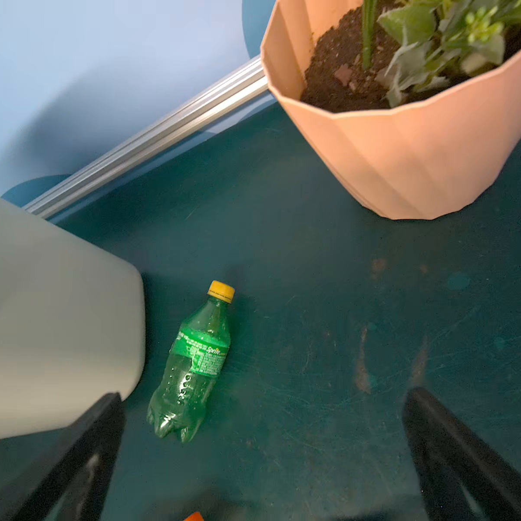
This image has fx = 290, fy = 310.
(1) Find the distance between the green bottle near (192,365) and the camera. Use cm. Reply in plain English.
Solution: About 31.0 cm.
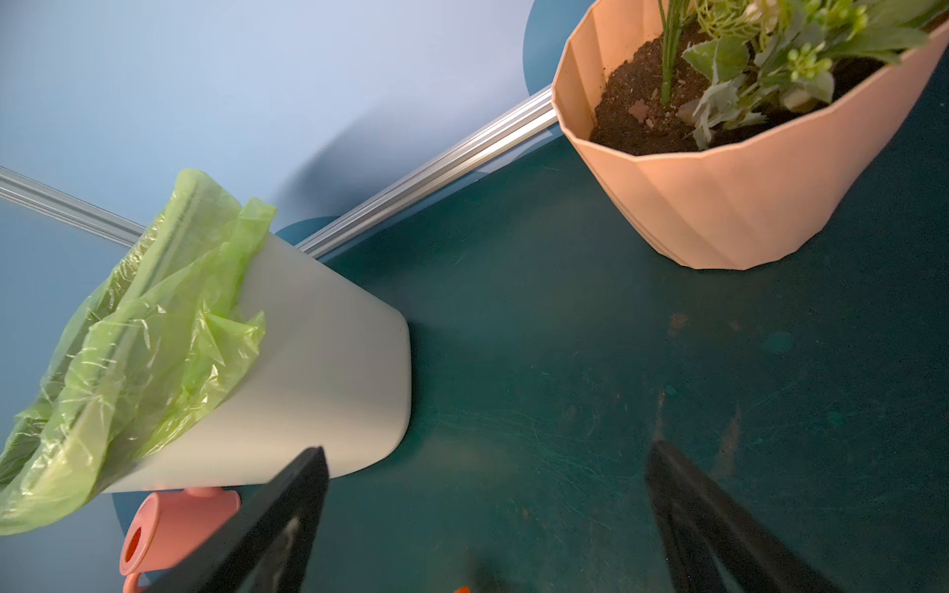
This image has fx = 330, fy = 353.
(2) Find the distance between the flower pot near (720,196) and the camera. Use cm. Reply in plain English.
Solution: About 18.9 cm.
